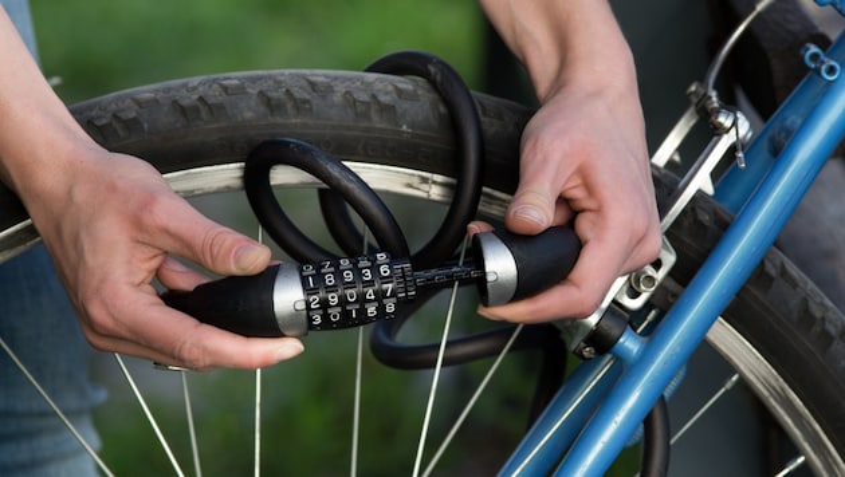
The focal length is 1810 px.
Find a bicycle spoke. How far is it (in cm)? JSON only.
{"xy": [706, 407], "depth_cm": 107.0}
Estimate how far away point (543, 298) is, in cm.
86.6
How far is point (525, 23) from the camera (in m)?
0.99
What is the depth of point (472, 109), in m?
0.93
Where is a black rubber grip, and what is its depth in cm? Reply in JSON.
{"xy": [232, 303], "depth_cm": 80.9}
